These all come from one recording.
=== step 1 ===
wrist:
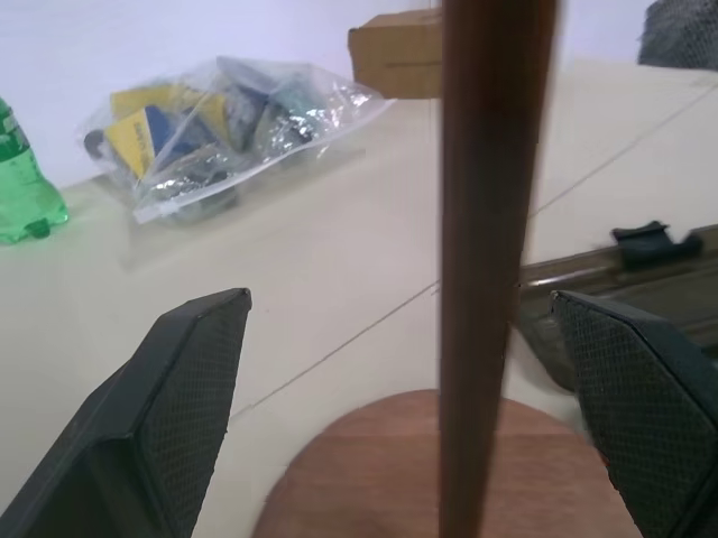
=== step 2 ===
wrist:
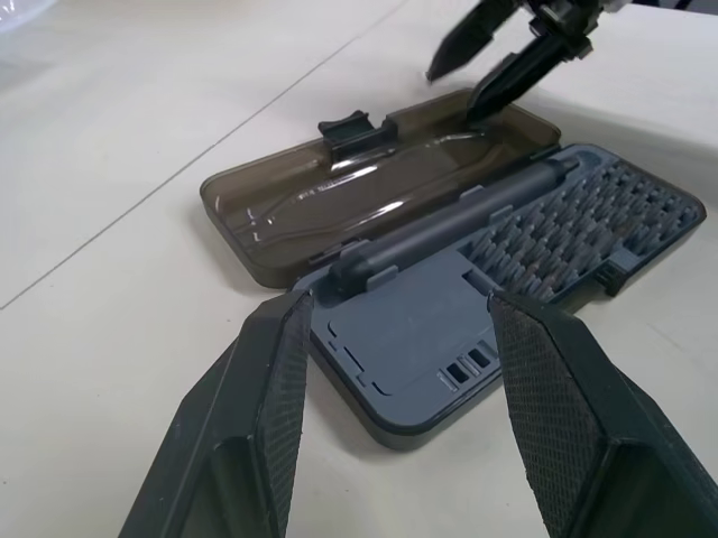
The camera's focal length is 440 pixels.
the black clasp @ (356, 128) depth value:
27.9 cm
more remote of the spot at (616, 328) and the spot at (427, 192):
The spot at (427, 192)
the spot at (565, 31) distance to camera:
24.7 cm
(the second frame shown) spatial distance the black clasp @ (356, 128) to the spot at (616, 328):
18.4 cm
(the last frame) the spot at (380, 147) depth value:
27.7 cm
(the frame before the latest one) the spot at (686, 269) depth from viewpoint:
25.8 cm
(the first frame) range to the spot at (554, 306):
10.0 cm
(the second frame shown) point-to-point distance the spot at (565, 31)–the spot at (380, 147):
12.2 cm
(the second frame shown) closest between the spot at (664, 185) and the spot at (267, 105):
The spot at (664, 185)
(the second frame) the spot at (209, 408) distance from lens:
6.3 cm
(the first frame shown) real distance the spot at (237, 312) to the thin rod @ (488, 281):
5.3 cm
